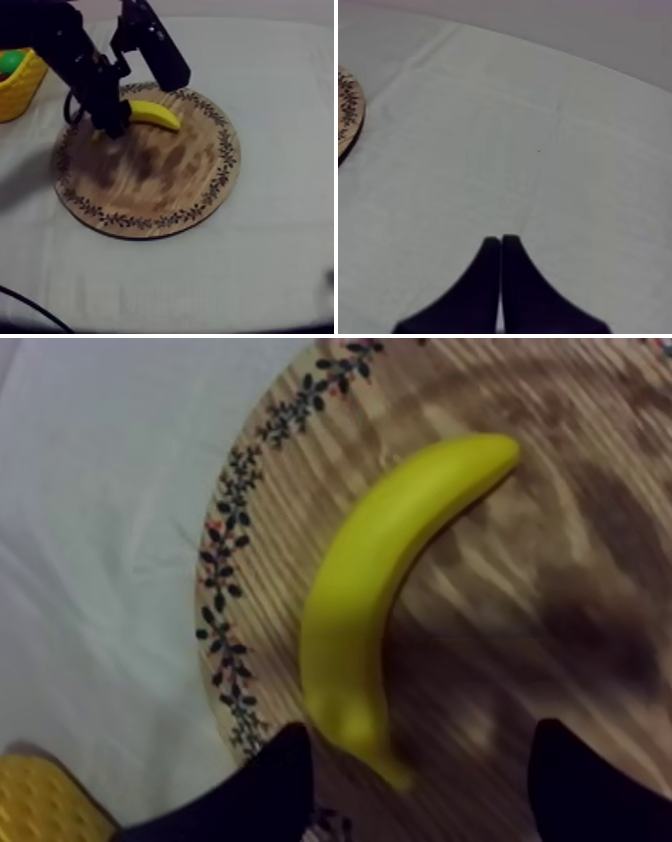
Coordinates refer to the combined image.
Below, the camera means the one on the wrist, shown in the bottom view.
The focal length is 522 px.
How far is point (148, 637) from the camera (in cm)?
27.7
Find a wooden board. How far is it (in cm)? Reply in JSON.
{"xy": [628, 539], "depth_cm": 20.9}
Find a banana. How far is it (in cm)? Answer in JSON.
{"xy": [373, 579], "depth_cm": 21.8}
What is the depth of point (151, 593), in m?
0.274
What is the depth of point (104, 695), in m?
0.290
